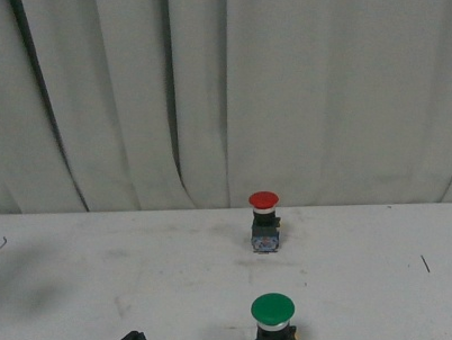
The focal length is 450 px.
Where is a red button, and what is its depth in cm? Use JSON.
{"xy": [263, 199], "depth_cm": 57.2}
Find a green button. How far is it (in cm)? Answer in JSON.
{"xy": [272, 309], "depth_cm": 38.3}
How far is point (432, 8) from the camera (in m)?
0.540
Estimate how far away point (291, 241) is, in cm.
62.4
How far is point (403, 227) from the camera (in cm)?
64.7
